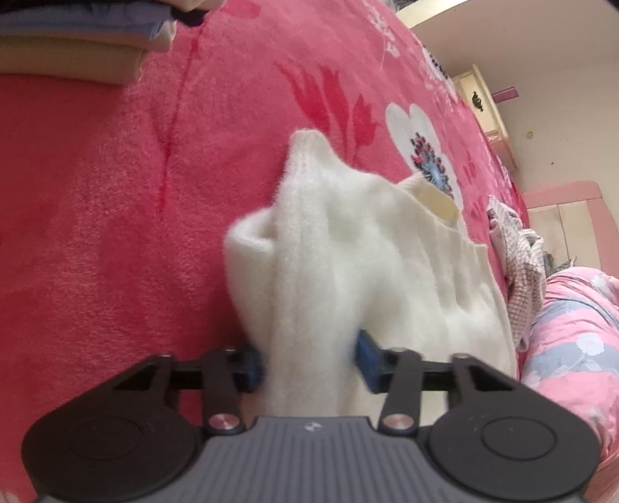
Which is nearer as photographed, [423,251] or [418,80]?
[423,251]

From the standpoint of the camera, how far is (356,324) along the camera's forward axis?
0.458ft

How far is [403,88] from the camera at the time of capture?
0.383m

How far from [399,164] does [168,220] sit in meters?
0.254

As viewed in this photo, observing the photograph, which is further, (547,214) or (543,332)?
(547,214)

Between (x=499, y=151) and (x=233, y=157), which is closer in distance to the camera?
(x=233, y=157)

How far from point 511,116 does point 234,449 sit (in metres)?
2.129

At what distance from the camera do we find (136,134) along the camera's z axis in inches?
4.66

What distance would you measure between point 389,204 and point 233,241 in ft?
0.427

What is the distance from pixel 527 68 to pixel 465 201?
1674 mm

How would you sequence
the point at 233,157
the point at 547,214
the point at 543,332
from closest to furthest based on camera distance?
the point at 233,157 → the point at 543,332 → the point at 547,214

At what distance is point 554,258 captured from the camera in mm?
1079

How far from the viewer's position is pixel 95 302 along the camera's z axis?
0.096 metres

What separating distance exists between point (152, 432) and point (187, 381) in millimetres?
36

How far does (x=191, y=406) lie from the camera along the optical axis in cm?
11.1

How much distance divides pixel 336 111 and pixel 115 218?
0.204m

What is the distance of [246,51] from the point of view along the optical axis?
0.598 feet

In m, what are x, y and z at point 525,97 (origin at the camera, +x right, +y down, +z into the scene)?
(1.405, -1.036, 1.353)

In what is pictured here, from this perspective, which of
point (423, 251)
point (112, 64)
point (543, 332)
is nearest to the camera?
point (112, 64)

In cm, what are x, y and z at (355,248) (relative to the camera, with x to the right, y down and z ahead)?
(2.6, -0.2, 16.4)

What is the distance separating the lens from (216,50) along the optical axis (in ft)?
0.532

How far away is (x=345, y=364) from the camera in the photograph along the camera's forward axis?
0.423ft

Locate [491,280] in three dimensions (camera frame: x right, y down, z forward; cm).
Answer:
(26.3, 3.9, 36.8)
